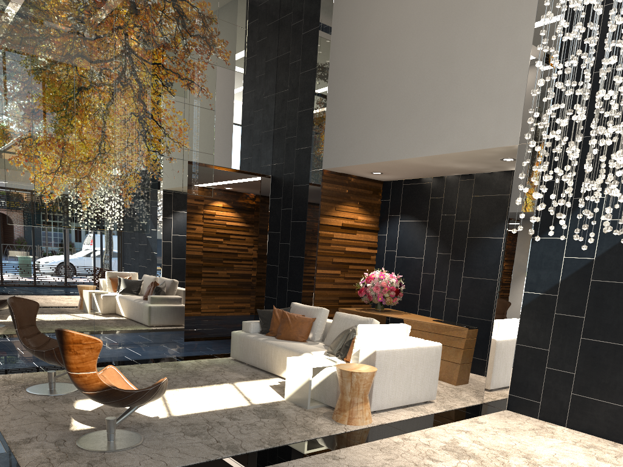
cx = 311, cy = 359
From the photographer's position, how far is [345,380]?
4841 mm

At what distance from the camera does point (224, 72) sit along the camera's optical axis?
8061mm

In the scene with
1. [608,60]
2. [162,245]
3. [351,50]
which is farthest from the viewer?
[162,245]

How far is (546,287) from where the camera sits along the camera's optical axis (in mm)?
5327

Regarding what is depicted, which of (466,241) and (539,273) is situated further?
(466,241)

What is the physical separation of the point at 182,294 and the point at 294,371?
369 centimetres

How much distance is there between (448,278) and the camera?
25.6ft

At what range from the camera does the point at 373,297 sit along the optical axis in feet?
26.1

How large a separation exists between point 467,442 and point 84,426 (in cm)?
328

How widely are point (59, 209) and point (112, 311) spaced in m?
1.86

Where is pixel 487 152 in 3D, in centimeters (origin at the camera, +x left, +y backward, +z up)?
(-199, -592, 234)

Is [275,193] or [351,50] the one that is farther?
[275,193]

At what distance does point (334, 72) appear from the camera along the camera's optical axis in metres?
7.53

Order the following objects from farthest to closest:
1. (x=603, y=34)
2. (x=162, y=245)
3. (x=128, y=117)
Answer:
(x=162, y=245)
(x=128, y=117)
(x=603, y=34)

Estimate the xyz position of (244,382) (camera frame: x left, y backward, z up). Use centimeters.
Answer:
(79, -615, -27)

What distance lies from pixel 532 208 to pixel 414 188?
3.09m

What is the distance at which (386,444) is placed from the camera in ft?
14.6

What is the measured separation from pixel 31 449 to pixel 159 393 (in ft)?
3.21

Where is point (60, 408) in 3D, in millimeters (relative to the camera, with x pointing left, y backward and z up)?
(2284, -4775, -445)

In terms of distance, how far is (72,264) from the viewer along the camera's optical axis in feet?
23.8

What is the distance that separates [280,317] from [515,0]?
14.1 feet

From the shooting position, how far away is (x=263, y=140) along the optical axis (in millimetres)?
8700

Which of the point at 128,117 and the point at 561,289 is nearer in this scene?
the point at 561,289
